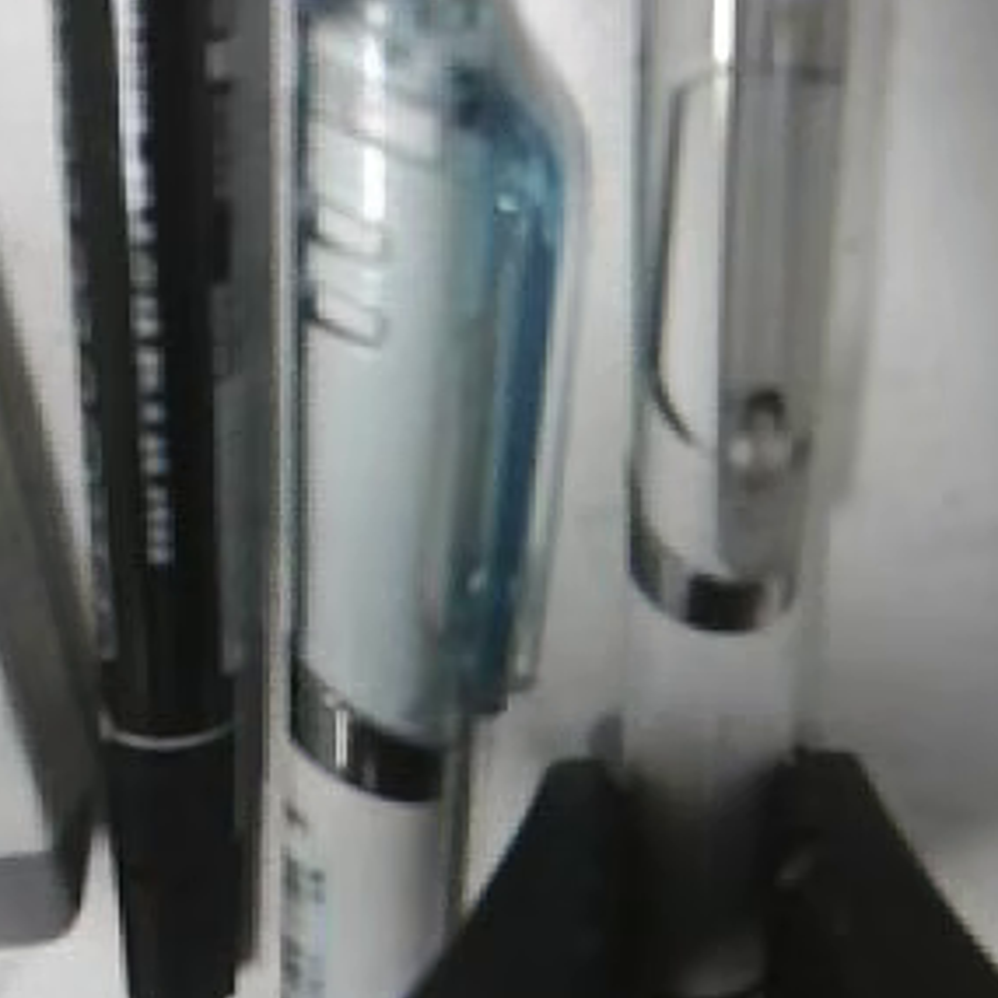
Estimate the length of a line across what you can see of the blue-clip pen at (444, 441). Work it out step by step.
Real span ~ 1.6 cm
Opposite edges: (289, 438), (558, 444)
Apparent span = sqrt((558 - 289)**2 + (444 - 438)**2) = 269 px
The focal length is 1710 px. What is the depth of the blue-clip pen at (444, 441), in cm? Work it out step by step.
Distance = focal length * real span / apparent span = 1710 * 1.6 / 269 = 10.2 cm
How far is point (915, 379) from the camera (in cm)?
10.6
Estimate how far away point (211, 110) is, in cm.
9.6
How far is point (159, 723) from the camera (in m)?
0.112
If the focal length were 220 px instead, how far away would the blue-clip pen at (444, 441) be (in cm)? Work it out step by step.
Distance = focal length * real span / apparent span = 220 * 1.6 / 269 = 1.3 cm
